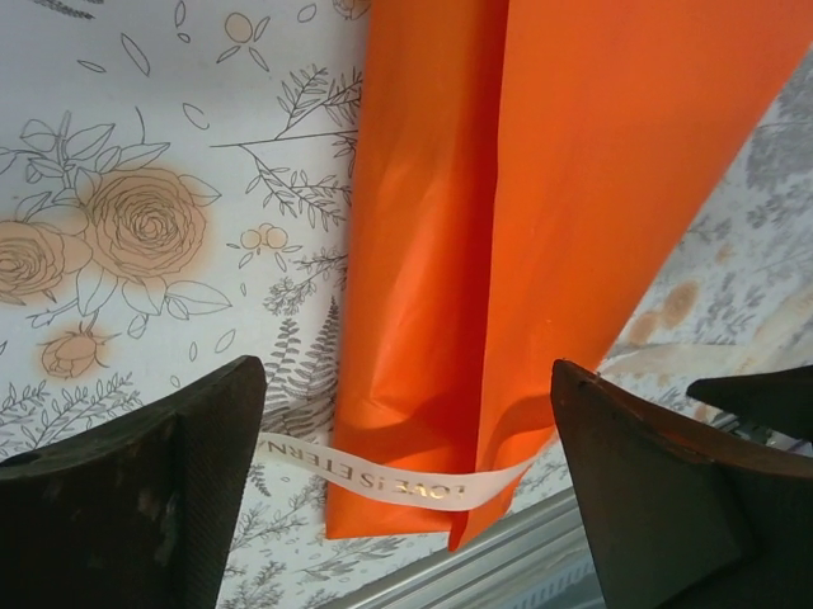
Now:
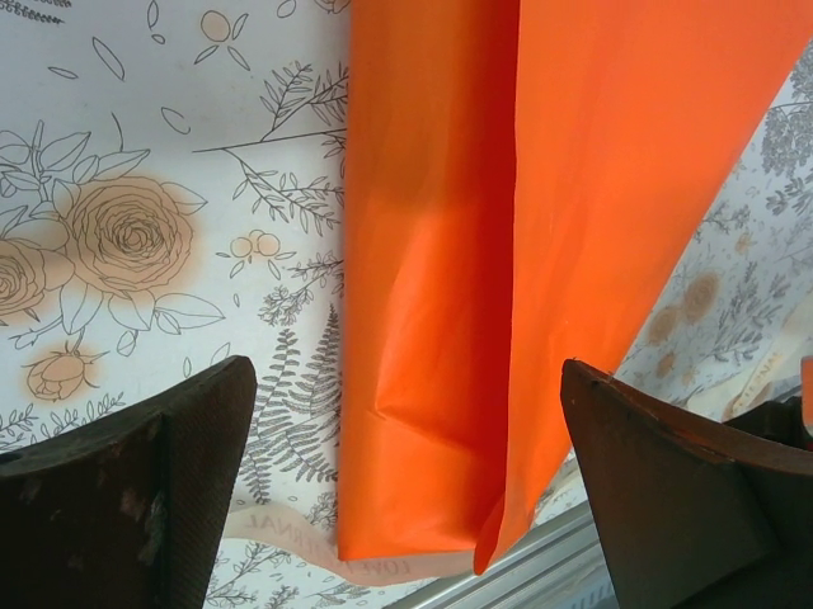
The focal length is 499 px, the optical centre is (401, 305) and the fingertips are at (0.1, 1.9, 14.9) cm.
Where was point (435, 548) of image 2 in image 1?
[414, 530]
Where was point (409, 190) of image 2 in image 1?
[416, 191]
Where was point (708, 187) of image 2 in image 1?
[693, 199]
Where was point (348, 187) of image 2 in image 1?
[356, 186]
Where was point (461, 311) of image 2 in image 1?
[456, 307]
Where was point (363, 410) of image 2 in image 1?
[359, 398]
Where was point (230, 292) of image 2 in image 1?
[238, 281]
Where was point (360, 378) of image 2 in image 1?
[357, 368]
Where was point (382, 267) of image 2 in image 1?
[385, 264]
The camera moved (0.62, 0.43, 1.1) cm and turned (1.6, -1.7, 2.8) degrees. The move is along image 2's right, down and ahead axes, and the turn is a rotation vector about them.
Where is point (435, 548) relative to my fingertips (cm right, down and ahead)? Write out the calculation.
Same point in image 1: (414, 530)
Lens distortion: small
Without the rotation = (414, 530) rotated by (-1.6, 1.7, -2.8) degrees = (441, 546)
Shift in x = 441 - 435 = 6 px, too small to triangulate
Depth by eye ≈ 27.1 cm
Right of the camera = (x - centre x) * depth / focal length = (435 - 401) * 27.1 / 499 = 1.8 cm
Down from the camera = (y - centre y) * depth / focal length = (548 - 305) * 27.1 / 499 = 13.2 cm
Offset = (right, down, depth) - fingertips = (1.8, 13.2, 27.1) - (0.1, 1.9, 14.9) = (1.7, 11.3, 12.2) cm
Would the fingertips close on that exact spot? no
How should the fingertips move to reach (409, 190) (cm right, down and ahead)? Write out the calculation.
Same point in image 1: (416, 191)
Lens distortion: small
Without the rotation = (416, 191) rotated by (-1.6, 1.7, -2.8) degrees = (425, 204)
Shift in x = 425 - 409 = 16 px
Pixels from centre = 425 - 401 = 24 px
Depth = (focal length * move right - pixels from centre * move ahead) / shift = (499 * 0.62 - 24 * 1.1) / 16 = (309.38 - 26.4) / 16 = 282.98 / 16 = 17.7 cm
Right of the camera = (x - centre x) * depth / focal length = (409 - 401) * 17.7 / 499 = 0.3 cm
Down from the camera = (y - centre y) * depth / focal length = (190 - 305) * 17.7 / 499 = -4.1 cm
Offset = (right, down, depth) - fingertips = (0.3, -4.1, 17.7) - (0.1, 1.9, 14.9) = (0.2, -6.0, 2.8) cm
Would the fingertips close on that exact spot? no
